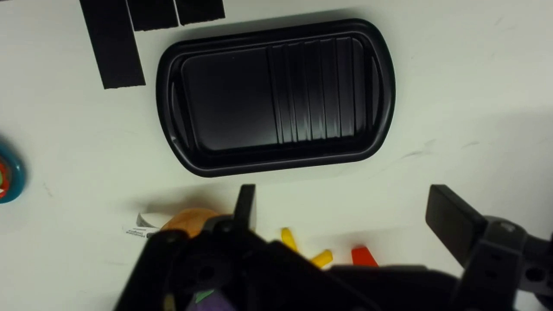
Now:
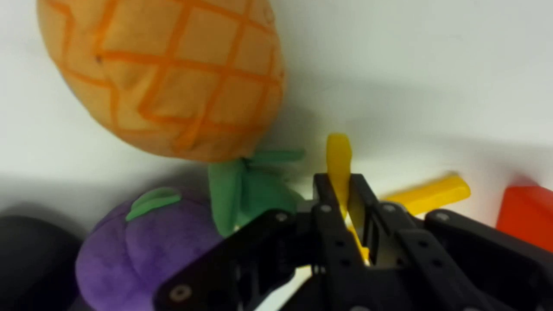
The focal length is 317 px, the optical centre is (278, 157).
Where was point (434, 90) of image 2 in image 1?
[303, 222]
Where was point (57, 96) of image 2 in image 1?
hidden
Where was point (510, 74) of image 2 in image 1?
[331, 210]
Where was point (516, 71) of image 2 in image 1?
[333, 208]
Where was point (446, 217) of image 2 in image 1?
on the gripper
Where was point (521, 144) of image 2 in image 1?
[348, 232]
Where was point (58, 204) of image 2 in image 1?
hidden
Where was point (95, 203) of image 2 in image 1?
hidden
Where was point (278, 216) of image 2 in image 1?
on the gripper
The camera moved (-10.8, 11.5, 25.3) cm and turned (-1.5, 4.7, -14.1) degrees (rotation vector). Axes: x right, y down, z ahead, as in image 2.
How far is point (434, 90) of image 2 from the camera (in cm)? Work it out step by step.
In image 1: (303, 222)
Lens distortion: small
Without the rotation = (303, 222) rotated by (1.5, -4.7, 14.1) degrees = (262, 214)
Disparity in x = 262 - 434 = -172 px
Pixels from centre = 262 - 278 = -16 px
Depth = (focal length × move right - pixels from centre × move ahead) / disparity = (317 × (-10.8) - (-16) × 25.3) / (-172) = (-3423.6 - (-404.8)) / (-172) = -3018.8 / (-172) = 17.6 cm
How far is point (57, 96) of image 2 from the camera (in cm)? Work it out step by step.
In image 1: hidden, so can't triangulate
Estimated depth ≈ 18.3 cm
